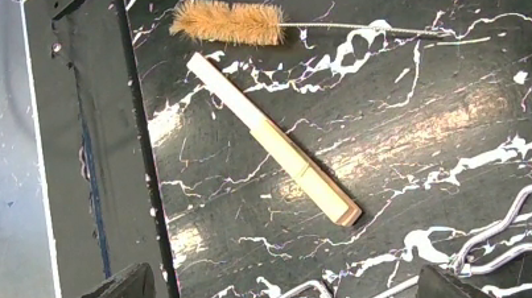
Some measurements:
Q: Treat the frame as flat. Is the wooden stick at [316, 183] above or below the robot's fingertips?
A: Above
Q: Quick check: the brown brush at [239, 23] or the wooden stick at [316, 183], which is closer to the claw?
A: The wooden stick
